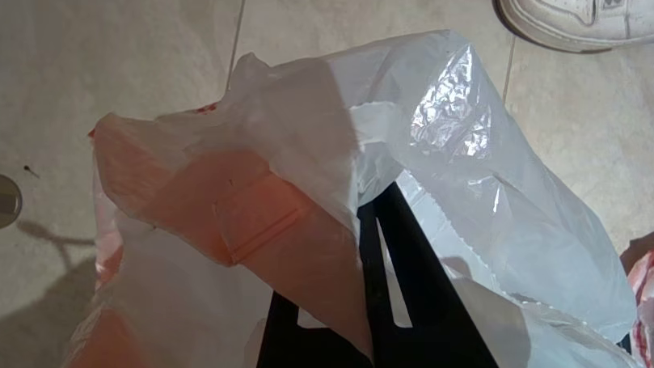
Check whether the distance from the camera to the surface at x=16, y=35 exceeds 1000 millimeters. Format: JSON
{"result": false}
Would the surface at x=567, y=111 be more than 800 millimeters from the camera in this shot? Format: JSON
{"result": false}
Could you work out the distance between the surface at x=52, y=349 and the surface at x=16, y=35 in millimeters? Format: JSON
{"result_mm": 333}
